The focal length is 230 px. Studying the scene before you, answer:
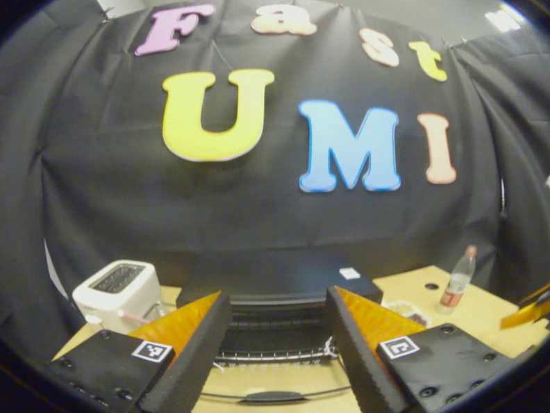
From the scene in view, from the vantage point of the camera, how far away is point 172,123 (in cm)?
55.4

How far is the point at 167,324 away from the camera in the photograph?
94 mm

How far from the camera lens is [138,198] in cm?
57.1

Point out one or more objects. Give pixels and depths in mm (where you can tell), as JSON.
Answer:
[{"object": "white toaster", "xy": [118, 290], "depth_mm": 332}, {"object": "wire rack", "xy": [272, 356]}, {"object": "oven", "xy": [279, 309], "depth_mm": 317}, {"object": "water bottle", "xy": [458, 281]}, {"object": "table", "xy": [418, 288], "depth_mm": 597}]

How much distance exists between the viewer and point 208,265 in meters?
0.451

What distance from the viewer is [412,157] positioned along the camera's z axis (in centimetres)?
67.9

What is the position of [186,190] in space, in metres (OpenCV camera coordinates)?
(-0.250, -0.048, 0.590)

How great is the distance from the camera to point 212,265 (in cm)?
45.5

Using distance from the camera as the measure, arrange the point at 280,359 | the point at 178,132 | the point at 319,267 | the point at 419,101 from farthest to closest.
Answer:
the point at 419,101 > the point at 178,132 > the point at 319,267 > the point at 280,359

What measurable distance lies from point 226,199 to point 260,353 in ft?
1.488

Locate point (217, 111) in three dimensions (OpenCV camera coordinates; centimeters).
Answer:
(-17.0, -31.3, 57.9)

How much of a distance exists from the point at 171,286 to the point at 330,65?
100.2cm

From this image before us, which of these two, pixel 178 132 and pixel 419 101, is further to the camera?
pixel 419 101

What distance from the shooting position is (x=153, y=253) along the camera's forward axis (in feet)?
1.978

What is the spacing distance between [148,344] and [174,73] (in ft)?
2.538

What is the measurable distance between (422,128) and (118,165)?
3.548ft

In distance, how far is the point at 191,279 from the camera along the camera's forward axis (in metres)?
0.382

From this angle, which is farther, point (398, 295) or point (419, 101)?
point (419, 101)
